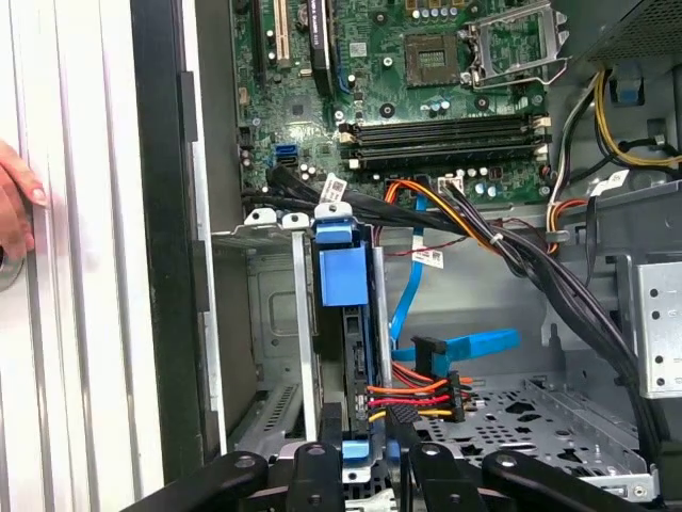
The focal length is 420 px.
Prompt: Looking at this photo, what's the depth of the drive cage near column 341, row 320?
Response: 201 mm

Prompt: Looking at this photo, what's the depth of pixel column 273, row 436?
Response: 232 mm

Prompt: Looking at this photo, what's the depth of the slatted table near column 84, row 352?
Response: 365 mm

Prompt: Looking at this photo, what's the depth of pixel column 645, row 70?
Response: 324 mm

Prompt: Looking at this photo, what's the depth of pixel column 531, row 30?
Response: 326 mm

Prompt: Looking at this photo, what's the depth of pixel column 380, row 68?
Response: 337 mm

